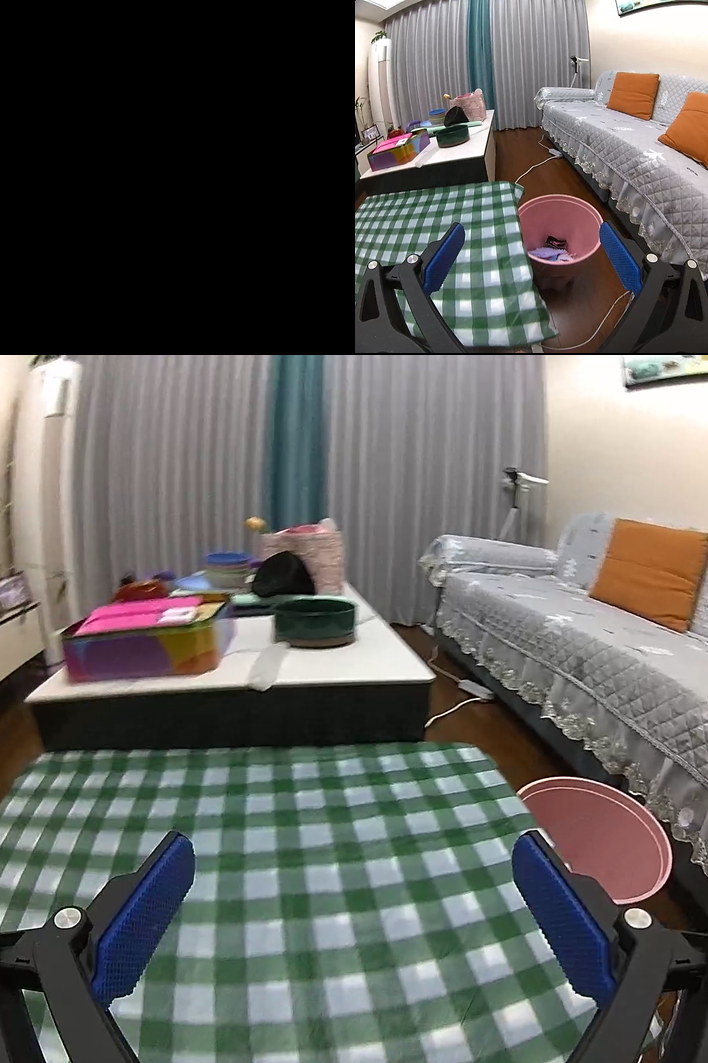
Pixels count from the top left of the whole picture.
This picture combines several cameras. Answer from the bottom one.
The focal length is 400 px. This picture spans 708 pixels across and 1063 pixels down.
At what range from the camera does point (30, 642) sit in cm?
138.7

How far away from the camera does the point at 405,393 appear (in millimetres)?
1806

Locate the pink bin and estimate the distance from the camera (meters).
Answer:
[602, 838], 0.524 meters

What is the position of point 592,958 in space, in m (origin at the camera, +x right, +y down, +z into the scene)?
(0.049, 0.050, 0.059)

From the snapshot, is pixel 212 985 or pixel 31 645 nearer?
pixel 212 985

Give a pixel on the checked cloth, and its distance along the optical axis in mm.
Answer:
(258, 851), 371 mm

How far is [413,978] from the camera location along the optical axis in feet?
0.83

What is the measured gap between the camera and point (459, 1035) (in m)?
0.20

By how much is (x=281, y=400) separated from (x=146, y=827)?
227.1cm

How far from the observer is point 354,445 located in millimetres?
1933

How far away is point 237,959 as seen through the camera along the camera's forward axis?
0.26 meters

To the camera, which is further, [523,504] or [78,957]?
[523,504]

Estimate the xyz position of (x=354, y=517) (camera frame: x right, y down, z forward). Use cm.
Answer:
(0.1, -110.9, 212.4)

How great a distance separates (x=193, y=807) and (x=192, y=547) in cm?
204.1

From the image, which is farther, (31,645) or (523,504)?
(523,504)

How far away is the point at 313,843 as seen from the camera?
384mm

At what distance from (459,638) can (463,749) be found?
1.19 meters

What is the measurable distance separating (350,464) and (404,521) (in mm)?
463

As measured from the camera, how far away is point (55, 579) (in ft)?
4.90
